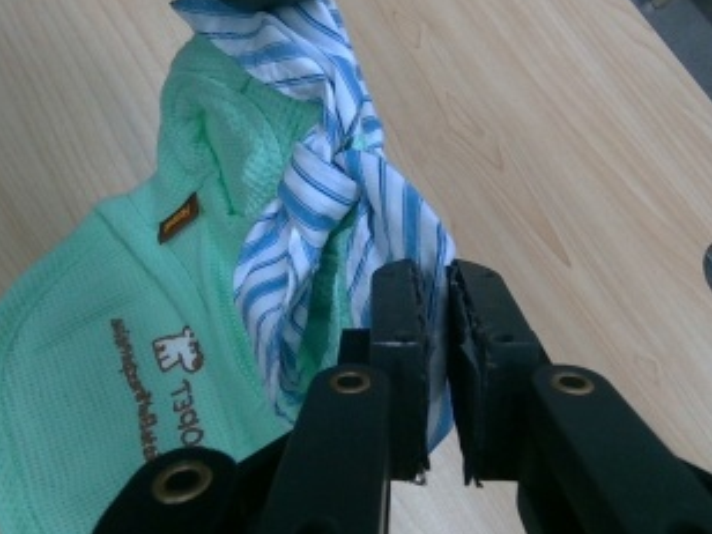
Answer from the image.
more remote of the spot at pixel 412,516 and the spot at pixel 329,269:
spot at pixel 412,516
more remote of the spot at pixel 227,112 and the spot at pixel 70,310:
spot at pixel 70,310
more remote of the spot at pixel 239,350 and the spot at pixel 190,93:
spot at pixel 239,350
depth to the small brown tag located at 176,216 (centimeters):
24
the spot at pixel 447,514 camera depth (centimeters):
24
